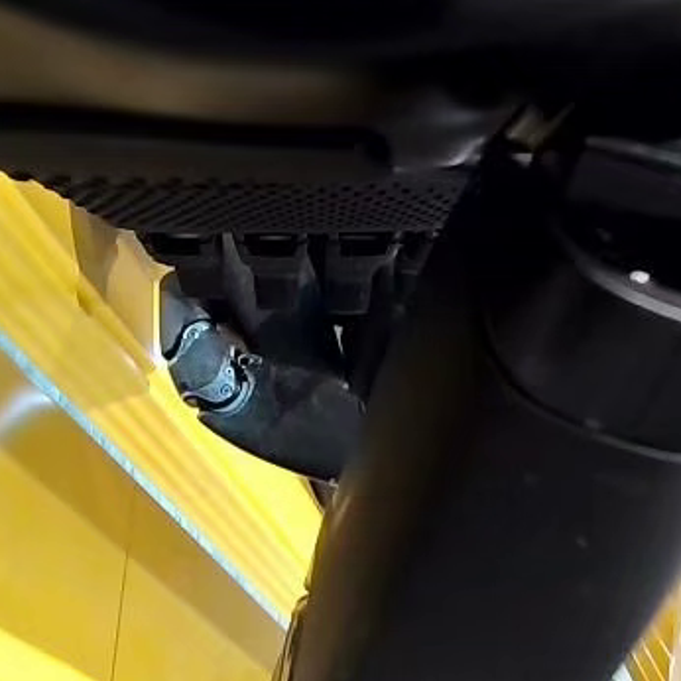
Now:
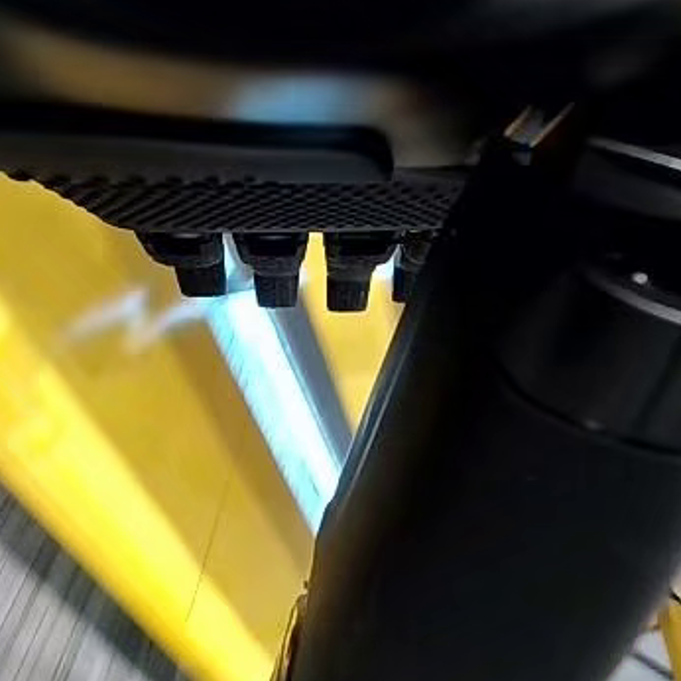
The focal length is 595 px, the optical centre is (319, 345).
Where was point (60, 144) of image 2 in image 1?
on the gripper
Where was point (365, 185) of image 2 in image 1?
on the gripper
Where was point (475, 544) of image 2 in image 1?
on the gripper
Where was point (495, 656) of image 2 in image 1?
on the gripper
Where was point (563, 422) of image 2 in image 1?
on the gripper
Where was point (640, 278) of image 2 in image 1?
on the gripper
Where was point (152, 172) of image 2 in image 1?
on the gripper
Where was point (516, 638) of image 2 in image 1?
on the gripper
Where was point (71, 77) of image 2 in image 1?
on the gripper
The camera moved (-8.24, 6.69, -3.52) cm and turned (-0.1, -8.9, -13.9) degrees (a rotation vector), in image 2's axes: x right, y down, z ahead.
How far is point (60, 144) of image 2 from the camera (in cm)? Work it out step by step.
Match in image 1: it moves with the camera, so can't triangulate
Estimated depth ≈ 6.2 cm
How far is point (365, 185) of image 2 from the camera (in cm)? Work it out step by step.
Match in image 1: it moves with the camera, so can't triangulate
Estimated depth ≈ 6.9 cm
